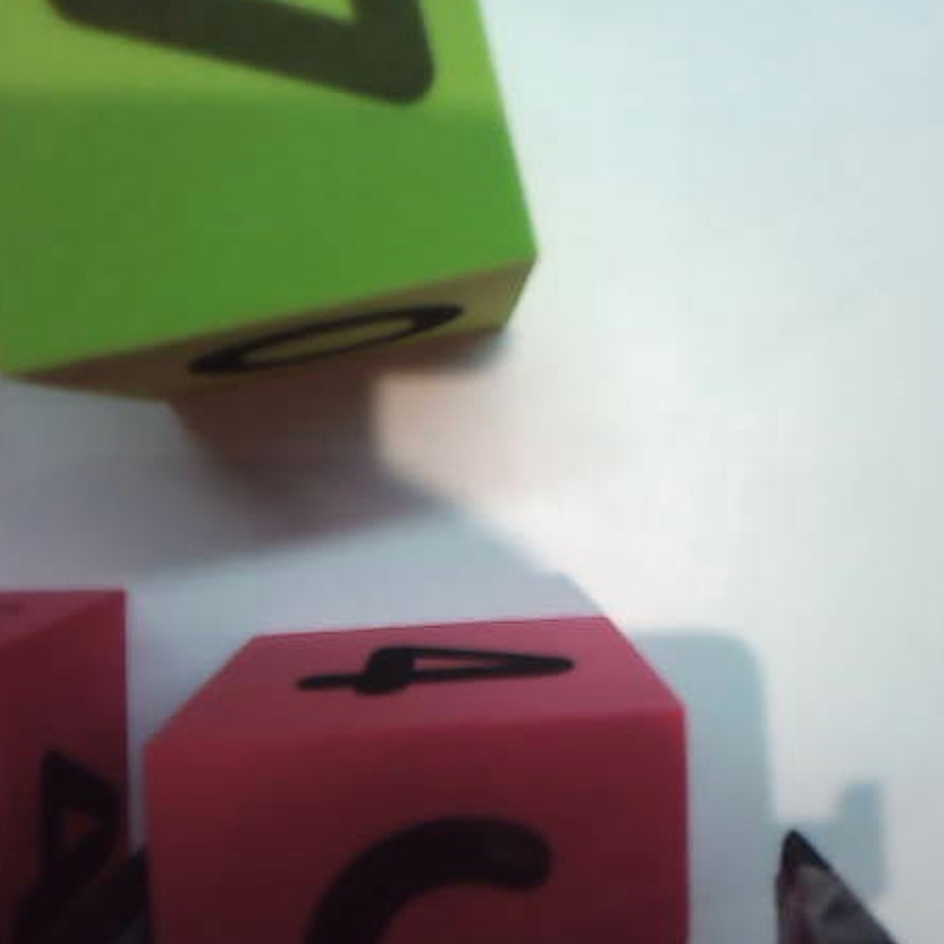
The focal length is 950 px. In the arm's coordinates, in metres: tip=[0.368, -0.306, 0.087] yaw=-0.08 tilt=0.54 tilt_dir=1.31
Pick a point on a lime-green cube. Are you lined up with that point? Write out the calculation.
Lime-green cube: pixel (218, 175)
Spot straight below the gripper: (482, 866)
Offset right in the image ~ -0.025 m
Offset up in the image ~ 0.064 m
Image right, in the arm's axes = (cos(yaw), sin(yaw)) = (cos(-0.08), sin(-0.08)) = (0.997, -0.080)
Image up, in the arm's axes = (-sin(yaw), cos(yaw)) = (0.080, 0.997)
Move = offset right * image right + offset up * image up = -0.025 * (0.997, -0.080) + 0.064 * (0.080, 0.997) = (-0.020, 0.066) m
Target = tip + move = (0.368, -0.306) + (-0.020, 0.066) = (0.348, -0.240) m
Distance to move = sqrt((-0.020)**2 + 0.066**2) = 0.069 m
Lined up (within 0.02 m)? 0.069 >= 0.02, so no
